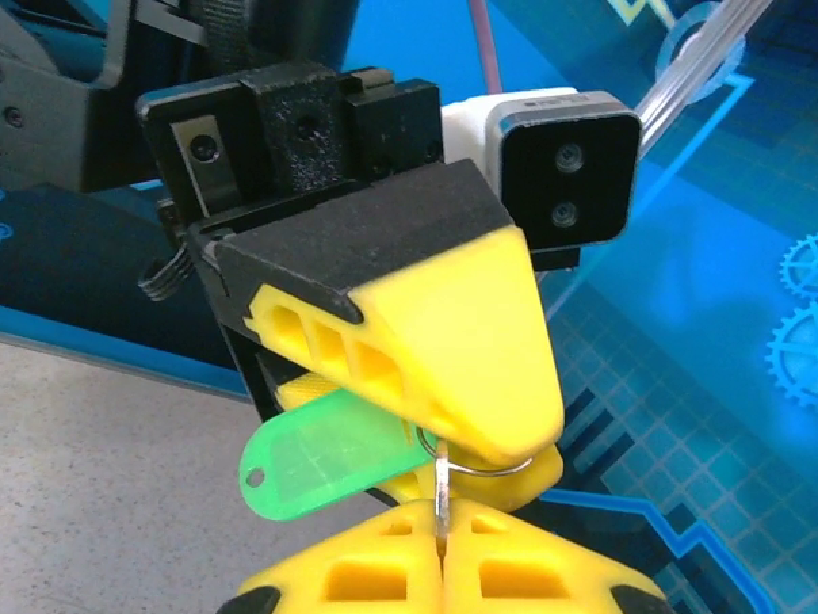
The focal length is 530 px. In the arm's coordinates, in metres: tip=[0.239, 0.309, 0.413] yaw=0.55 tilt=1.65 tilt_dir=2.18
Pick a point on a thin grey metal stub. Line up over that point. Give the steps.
Thin grey metal stub: pixel (440, 491)
Going straight down, the gripper lands at: (443, 527)
Gap right in the image: about -0.008 m
Gap up in the image: about -0.005 m, after correcting for the viewing angle (in raw pixels, the point is above the landing spot)
Image right, in the arm's axes = (cos(yaw), sin(yaw)) = (cos(0.55), sin(0.55)) = (0.853, 0.523)
Image up, in the arm's axes = (-sin(yaw), cos(yaw)) = (-0.523, 0.853)
Move = gap right * image right + gap up * image up = -0.008 * (0.853, 0.523) + (-0.005) * (-0.523, 0.853) = (-0.004, -0.008) m
New position = tip + move = (0.239, 0.309) + (-0.004, -0.008) = (0.235, 0.301) m
Distance to move = sqrt((-0.004)^2 + (-0.008)^2) = 0.009 m
Lined up before moving (within 0.02 m)? 0.009 < 0.02, so yes
